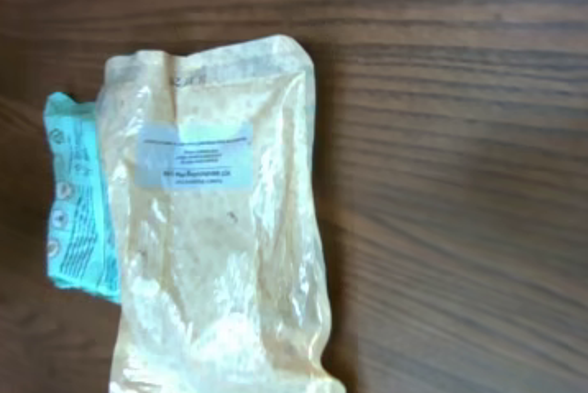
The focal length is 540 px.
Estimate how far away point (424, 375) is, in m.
0.291
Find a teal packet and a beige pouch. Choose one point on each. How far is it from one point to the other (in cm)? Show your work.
Teal packet: pixel (82, 254), depth ≈ 33.2 cm
Beige pouch: pixel (206, 114), depth ≈ 27.6 cm
Gap in the image plane ≈ 11.8 cm
Depth gap = 33.2 - 27.6 = 5.6 cm
Total distance = √(gap in the image plane² + depth gap²) = √(11.8² + 5.6²) = 13.1 cm
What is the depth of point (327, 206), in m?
0.286
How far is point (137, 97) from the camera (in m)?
0.278
